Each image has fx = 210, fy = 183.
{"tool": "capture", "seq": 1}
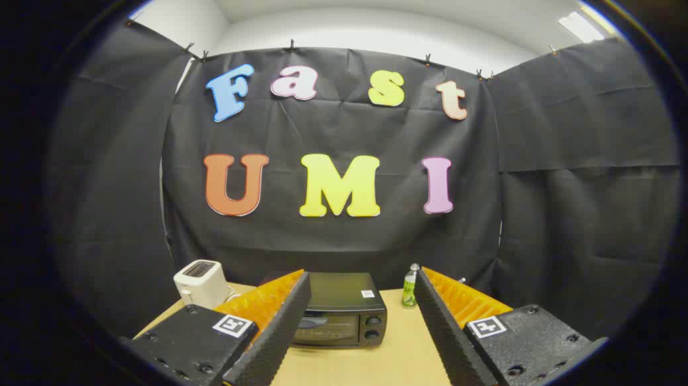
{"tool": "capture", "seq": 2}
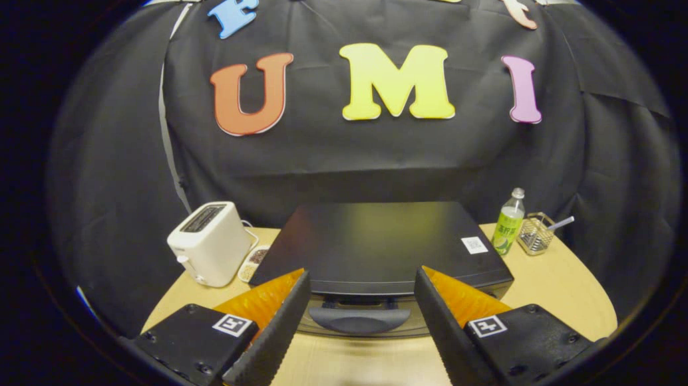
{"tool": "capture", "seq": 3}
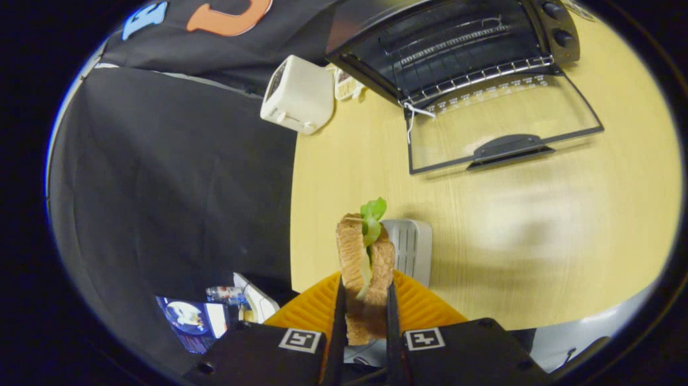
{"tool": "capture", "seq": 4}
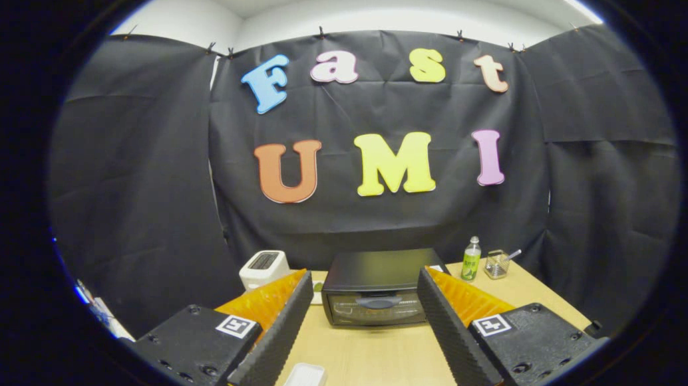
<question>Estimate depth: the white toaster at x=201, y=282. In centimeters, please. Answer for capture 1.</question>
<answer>About 47.9 cm</answer>
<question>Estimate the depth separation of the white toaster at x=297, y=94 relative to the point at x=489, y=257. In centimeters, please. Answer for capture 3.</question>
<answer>About 18.8 cm</answer>
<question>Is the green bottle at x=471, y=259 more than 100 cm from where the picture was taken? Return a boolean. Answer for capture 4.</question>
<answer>False</answer>
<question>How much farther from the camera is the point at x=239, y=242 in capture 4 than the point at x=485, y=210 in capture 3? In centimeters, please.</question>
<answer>74.1 cm</answer>
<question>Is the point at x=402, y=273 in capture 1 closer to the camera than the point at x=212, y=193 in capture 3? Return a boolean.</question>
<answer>False</answer>
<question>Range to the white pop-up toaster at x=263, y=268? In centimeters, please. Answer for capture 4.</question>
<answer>About 61.6 cm</answer>
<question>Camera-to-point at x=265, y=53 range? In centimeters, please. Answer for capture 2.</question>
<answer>About 53.1 cm</answer>
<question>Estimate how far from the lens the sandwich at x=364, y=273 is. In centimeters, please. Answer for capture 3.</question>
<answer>About 12.2 cm</answer>
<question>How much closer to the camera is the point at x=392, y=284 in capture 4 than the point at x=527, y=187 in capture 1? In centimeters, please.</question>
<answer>29.2 cm</answer>
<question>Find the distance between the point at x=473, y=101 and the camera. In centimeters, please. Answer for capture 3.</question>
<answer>About 25.4 cm</answer>
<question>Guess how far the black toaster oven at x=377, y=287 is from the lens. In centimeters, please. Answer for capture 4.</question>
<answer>About 45.1 cm</answer>
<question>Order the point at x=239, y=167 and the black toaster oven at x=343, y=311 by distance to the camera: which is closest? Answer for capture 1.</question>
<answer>The black toaster oven at x=343, y=311</answer>
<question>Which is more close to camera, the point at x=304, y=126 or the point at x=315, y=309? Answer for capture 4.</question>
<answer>The point at x=315, y=309</answer>
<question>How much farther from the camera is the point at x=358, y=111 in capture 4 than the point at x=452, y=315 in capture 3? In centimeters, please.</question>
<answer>84.3 cm</answer>
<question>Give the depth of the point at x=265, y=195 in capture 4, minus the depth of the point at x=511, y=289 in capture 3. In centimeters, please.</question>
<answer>78.1 cm</answer>
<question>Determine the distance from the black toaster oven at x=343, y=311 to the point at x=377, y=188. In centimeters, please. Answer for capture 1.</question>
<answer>About 64.6 cm</answer>
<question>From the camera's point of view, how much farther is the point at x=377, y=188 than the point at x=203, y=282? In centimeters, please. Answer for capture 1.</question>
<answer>About 45.3 cm</answer>
